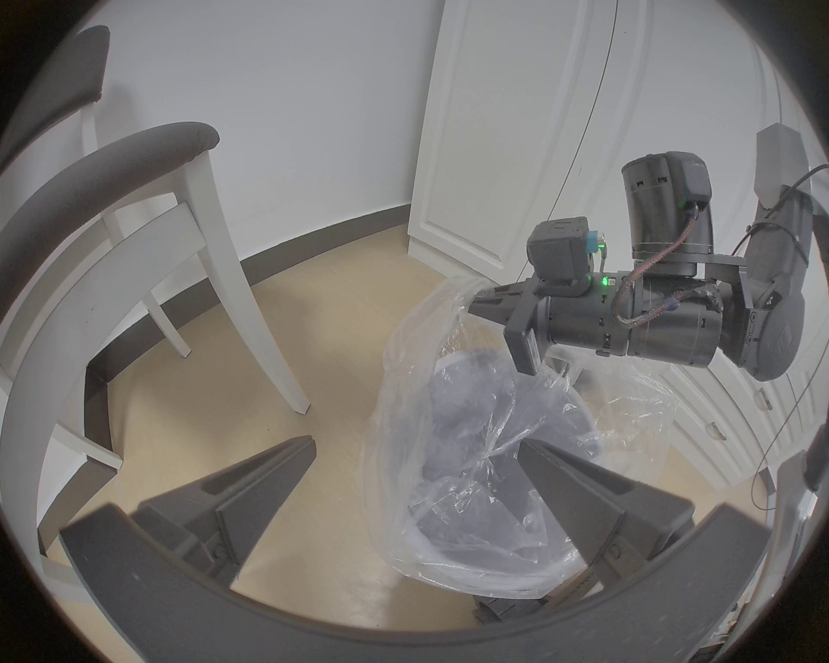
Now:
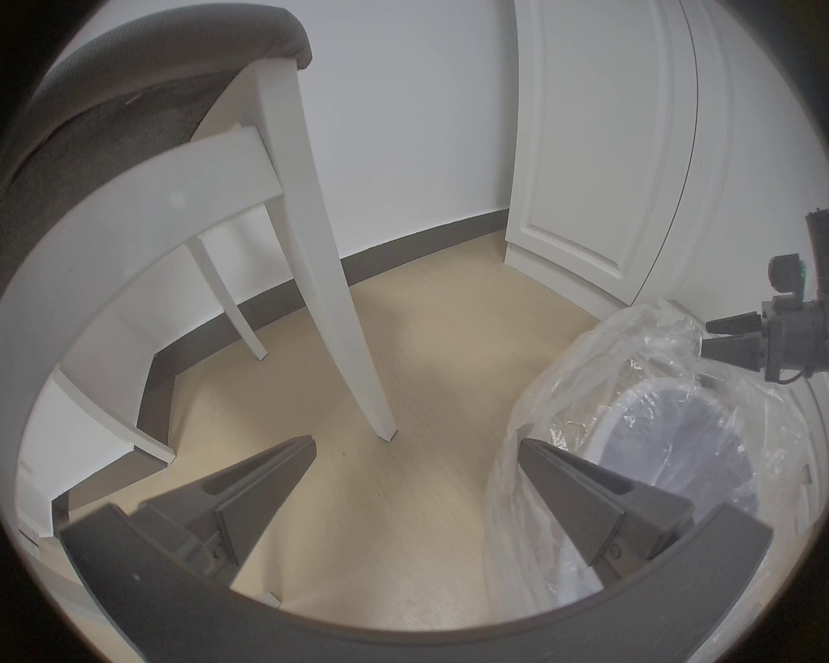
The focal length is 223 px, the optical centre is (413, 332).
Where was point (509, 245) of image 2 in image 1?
[411, 238]
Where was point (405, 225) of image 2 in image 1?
[315, 221]
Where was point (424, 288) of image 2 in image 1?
[332, 280]
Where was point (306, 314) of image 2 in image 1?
[224, 310]
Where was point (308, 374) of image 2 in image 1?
[230, 366]
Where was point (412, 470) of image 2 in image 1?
[325, 435]
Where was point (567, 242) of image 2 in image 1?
[458, 238]
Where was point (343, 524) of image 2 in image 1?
hidden
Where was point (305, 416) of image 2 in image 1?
[232, 403]
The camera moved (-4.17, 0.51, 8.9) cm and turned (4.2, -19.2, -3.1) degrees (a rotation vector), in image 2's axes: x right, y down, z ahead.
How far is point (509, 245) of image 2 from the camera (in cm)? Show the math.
Same point in image 1: (411, 238)
Lens distortion: too large to triangulate
Depth: about 63.8 cm
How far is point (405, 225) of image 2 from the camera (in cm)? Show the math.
Same point in image 1: (315, 221)
Lens distortion: too large to triangulate
Depth: about 64.3 cm
